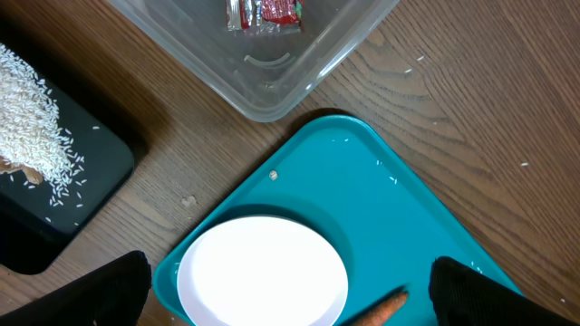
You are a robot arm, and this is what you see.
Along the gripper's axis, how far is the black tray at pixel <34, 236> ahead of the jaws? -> Looks like 17 cm.
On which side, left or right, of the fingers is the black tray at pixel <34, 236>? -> That's left.
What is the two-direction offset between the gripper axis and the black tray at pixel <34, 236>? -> Move 27 cm to the left and 13 cm down.
